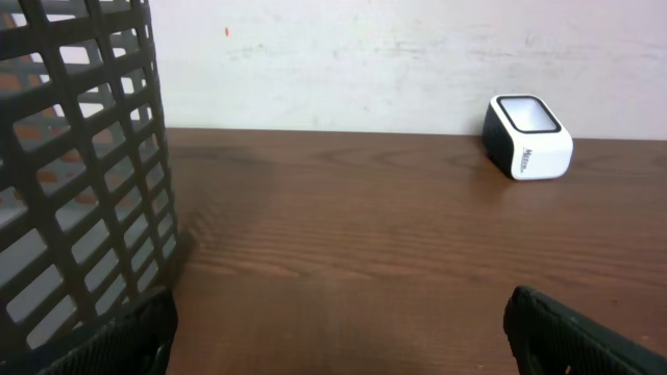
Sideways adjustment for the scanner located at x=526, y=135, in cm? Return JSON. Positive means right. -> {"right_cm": 25.1}
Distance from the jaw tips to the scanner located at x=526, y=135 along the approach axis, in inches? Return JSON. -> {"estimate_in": 14.1}
